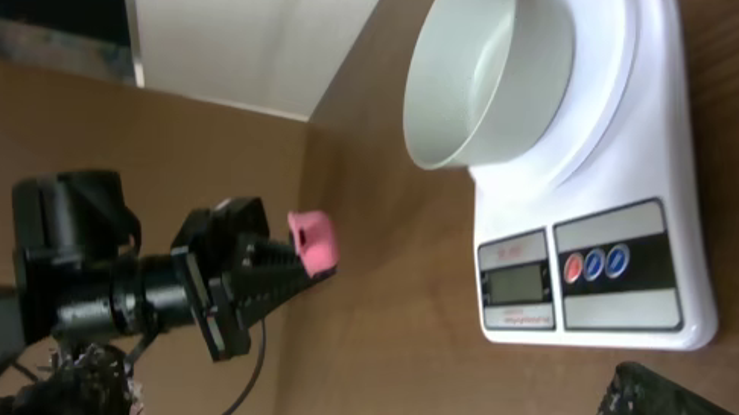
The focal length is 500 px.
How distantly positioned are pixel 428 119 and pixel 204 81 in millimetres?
820

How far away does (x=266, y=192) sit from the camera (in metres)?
1.074

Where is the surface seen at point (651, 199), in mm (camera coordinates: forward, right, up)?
(211, 122, 3)

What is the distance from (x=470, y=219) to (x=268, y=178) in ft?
2.480

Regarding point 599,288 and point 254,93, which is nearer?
point 599,288

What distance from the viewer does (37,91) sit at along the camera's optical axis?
982 mm

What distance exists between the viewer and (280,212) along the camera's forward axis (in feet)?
3.519

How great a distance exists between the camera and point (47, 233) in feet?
1.162

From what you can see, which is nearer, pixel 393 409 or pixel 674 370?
pixel 674 370

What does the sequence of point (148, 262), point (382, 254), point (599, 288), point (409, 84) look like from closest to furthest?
point (599, 288)
point (409, 84)
point (148, 262)
point (382, 254)

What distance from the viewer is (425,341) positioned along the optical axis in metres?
0.433

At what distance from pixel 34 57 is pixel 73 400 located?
117.1 cm

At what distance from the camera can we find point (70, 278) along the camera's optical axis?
0.357 meters

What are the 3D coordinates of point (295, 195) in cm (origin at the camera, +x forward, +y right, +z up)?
(109.2, -16.2, 2.7)

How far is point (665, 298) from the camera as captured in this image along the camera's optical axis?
0.665 ft

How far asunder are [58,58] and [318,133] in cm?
56.0

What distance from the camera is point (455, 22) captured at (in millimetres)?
311

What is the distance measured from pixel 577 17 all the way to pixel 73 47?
3.589 ft

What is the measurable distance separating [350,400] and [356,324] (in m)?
0.088

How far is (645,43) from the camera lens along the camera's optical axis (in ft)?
0.729

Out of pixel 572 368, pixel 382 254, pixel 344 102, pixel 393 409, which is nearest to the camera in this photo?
pixel 572 368

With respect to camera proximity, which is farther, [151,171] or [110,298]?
[151,171]

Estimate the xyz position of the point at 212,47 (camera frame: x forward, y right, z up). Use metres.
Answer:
(0.913, -0.292, 0.297)
